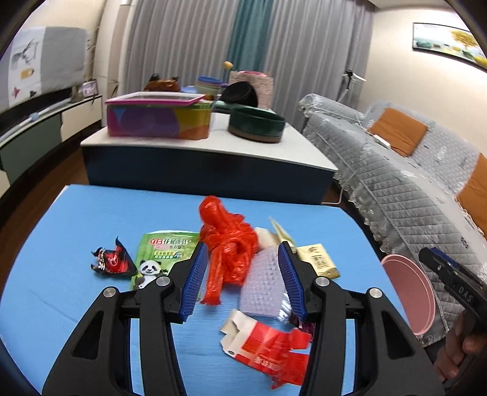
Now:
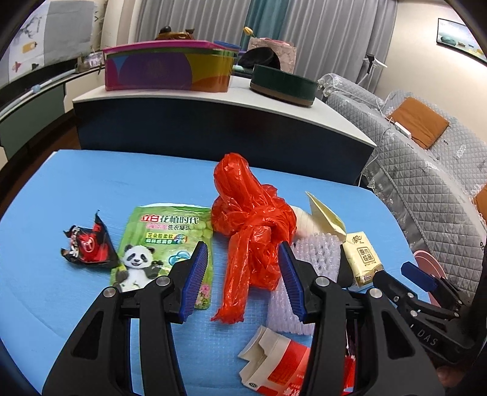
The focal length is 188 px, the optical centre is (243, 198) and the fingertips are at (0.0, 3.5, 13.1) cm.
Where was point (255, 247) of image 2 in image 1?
[226, 256]
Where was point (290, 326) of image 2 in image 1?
[256, 309]
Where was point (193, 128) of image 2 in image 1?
[182, 170]
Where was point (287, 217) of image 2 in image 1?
[249, 236]
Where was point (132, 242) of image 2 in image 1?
[145, 258]
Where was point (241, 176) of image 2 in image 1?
[217, 211]
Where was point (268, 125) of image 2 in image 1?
[241, 164]
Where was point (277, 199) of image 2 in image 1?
[243, 225]
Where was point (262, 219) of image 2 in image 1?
[230, 238]
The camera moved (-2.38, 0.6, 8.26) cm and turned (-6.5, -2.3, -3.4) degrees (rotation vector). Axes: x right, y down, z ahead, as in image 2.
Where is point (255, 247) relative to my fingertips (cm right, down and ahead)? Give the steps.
Same point in image 1: (226, 256)
Lens distortion: too large to triangulate
Estimated depth ~ 13.3 cm
Right of the camera = (x - centre x) * depth / focal length = (255 - 243) * 13.3 / 188 = 0.8 cm
Down from the camera = (y - centre y) * depth / focal length = (247 - 198) * 13.3 / 188 = 3.5 cm
Offset = (right, down, depth) - fingertips = (0.8, 3.5, 13.3) - (0.0, 3.5, 13.1) = (0.8, 0.0, 0.2) cm
Between the fingers? yes
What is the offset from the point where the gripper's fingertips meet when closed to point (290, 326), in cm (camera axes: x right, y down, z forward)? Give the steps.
Same point in image 1: (256, 309)
Lens distortion: too large to triangulate
Estimated depth ~ 11.5 cm
Right of the camera ~ 3.5 cm
Down from the camera ~ 9.7 cm
Offset = (right, down, depth) - fingertips = (3.5, 9.7, 11.5) - (0.0, 3.5, 13.1) = (3.5, 6.2, -1.6) cm
Between the fingers? no
